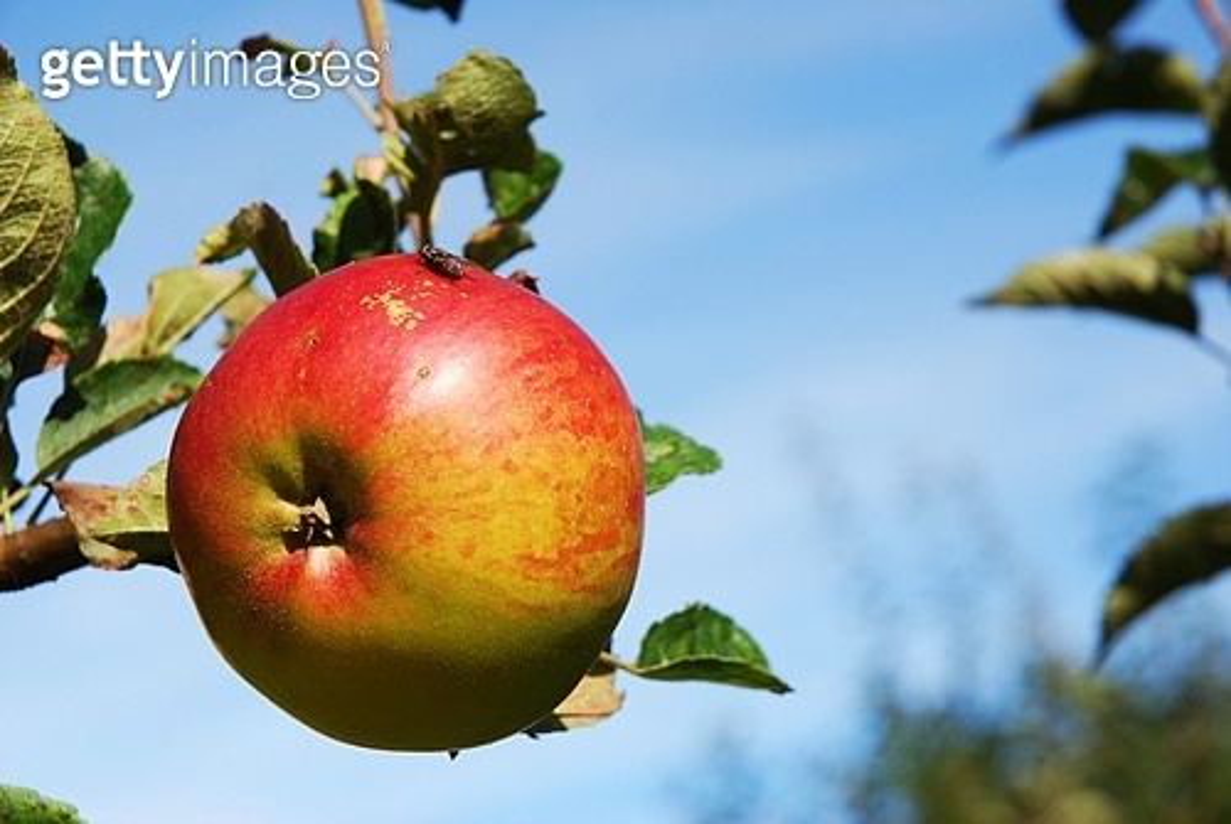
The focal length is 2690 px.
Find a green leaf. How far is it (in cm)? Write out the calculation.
Position in the image: (1104, 286)
Opposite edges: (978, 298), (1190, 293)
Apparent span = √((1190 - 978)² + (298 - 293)²) = 212 px
Real span ≈ 6.5 cm
Distance from the camera = focal length × real span / apparent span = 2690 × 6.5 / 212 = 82.5 cm
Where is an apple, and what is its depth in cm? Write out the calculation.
Position in the image: (409, 503)
Opposite edges: (395, 257), (424, 748)
Apparent span = √((424 - 395)² + (748 - 257)²) = 492 px
Real span ≈ 7.2 cm
Distance from the camera = focal length × real span / apparent span = 2690 × 7.2 / 492 = 39.4 cm
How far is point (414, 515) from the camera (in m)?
0.387
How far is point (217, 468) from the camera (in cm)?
39.3
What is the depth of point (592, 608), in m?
0.393
